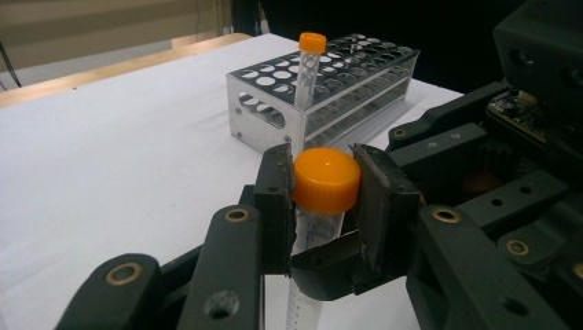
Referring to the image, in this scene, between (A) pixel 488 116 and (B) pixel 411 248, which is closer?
(B) pixel 411 248

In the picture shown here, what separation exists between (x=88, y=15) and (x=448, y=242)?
1676mm

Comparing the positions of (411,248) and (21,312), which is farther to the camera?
(21,312)

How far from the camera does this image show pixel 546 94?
11.1cm

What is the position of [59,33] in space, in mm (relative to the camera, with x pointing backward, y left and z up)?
(-1258, 982, 559)

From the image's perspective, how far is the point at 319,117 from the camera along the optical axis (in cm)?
27.9

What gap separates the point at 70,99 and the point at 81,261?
26.9cm

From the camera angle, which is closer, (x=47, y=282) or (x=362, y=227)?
(x=362, y=227)

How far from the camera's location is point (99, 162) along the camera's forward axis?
29.6cm

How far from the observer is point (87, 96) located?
1.285 feet

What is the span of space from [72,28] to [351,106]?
4.877ft

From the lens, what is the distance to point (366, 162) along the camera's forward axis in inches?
3.73

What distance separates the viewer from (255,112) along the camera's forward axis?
0.301m

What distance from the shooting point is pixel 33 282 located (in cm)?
19.9

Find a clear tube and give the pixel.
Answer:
(325, 180)

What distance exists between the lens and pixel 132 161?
0.984 feet

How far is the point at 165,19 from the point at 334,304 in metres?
1.704

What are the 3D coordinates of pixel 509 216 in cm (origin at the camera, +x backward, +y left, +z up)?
(-9.2, -6.8, -1.6)
